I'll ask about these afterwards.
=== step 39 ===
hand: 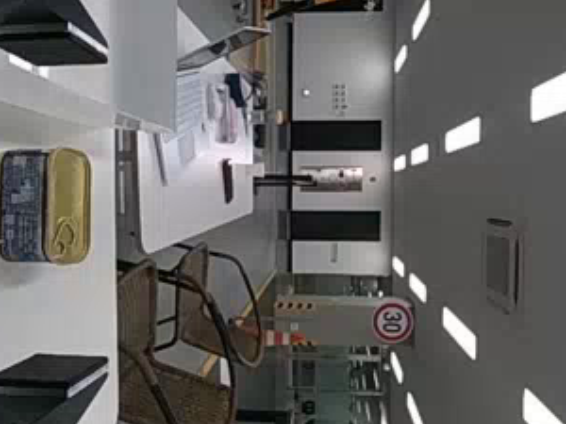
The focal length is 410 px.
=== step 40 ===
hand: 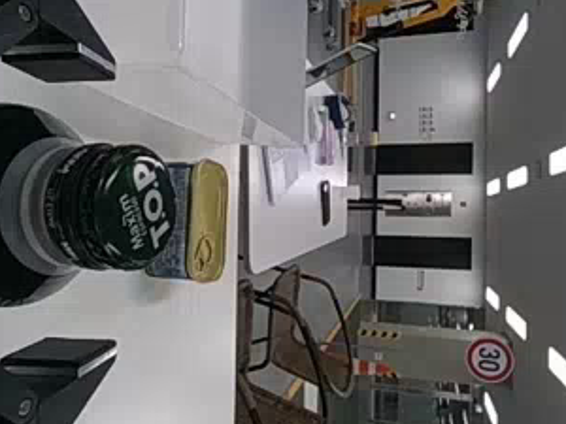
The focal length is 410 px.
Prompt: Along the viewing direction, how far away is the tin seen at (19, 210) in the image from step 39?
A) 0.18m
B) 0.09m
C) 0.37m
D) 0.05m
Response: C

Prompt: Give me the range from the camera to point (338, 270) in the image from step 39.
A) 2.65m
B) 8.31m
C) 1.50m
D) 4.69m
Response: B

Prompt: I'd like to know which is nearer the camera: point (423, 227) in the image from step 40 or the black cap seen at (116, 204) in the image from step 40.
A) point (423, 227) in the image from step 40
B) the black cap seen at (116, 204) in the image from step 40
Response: B

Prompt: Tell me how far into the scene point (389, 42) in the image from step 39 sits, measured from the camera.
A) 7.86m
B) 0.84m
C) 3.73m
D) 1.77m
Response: A

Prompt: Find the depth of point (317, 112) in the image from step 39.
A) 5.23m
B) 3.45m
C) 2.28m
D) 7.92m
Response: D

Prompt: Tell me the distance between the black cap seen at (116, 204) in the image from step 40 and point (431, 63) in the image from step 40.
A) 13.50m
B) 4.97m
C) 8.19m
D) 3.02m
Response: C

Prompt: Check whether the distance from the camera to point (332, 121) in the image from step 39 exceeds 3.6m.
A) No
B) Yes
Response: B

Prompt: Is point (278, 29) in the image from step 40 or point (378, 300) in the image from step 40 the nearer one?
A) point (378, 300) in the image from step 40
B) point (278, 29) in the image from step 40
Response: B

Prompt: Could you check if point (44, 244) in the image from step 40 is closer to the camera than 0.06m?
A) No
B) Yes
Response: A

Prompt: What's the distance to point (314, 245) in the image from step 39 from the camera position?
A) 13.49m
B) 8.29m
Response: B

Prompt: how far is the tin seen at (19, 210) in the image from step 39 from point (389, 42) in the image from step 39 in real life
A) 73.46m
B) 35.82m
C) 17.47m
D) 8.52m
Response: D

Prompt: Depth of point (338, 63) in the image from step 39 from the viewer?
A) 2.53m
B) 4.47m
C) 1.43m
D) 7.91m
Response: D

